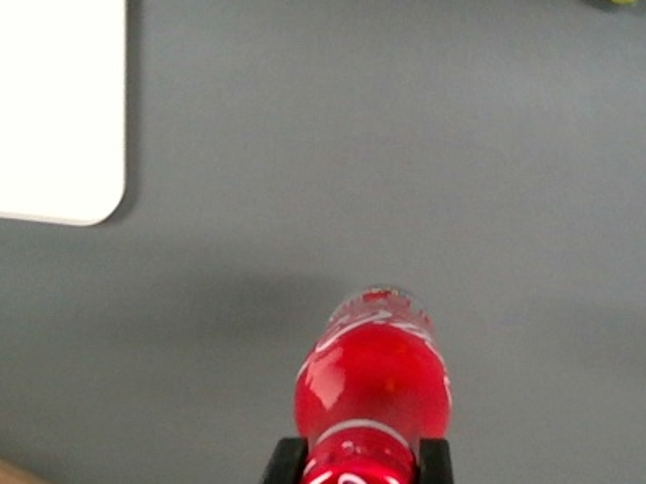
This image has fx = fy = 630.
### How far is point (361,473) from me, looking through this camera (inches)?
Roughly 4.9 in

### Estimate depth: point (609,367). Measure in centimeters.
Roughly 51.0 cm

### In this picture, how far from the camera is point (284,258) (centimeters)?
Roughly 52.9 cm

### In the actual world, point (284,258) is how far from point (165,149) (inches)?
Roughly 5.1 in

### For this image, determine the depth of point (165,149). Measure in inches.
Roughly 20.7 in

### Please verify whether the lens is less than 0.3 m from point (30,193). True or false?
False

